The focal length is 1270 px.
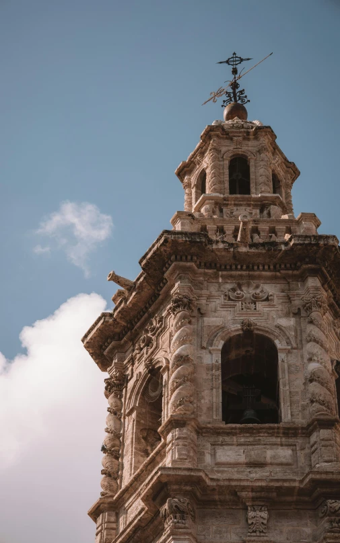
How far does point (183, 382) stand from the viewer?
939 inches

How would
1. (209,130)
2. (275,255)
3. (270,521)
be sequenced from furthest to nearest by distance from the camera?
(209,130), (275,255), (270,521)

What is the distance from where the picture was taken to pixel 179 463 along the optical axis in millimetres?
22438

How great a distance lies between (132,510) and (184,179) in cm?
1075

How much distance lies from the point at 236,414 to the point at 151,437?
5.87 feet

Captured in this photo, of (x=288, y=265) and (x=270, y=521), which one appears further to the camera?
(x=288, y=265)

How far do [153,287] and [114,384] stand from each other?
222 centimetres

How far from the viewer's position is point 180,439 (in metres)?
22.8

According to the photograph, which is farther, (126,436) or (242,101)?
(242,101)

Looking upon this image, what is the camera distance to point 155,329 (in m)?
26.3

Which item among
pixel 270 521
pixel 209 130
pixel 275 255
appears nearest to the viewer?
pixel 270 521

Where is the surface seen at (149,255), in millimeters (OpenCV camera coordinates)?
(-418, -342, 26250)

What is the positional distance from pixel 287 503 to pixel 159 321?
5651 mm

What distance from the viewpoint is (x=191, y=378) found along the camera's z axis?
23969mm

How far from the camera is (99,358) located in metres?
28.0

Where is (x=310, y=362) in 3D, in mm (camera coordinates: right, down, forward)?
(2677, 1744, 24219)

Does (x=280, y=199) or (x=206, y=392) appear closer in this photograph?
(x=206, y=392)

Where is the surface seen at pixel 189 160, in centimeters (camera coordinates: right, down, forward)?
(49, -282, 3206)

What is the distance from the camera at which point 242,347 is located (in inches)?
1005

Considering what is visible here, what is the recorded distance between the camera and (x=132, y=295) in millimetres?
26859

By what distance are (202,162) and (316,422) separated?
10436 millimetres

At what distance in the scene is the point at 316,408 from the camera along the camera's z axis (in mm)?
23188

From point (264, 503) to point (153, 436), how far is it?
4.27 m
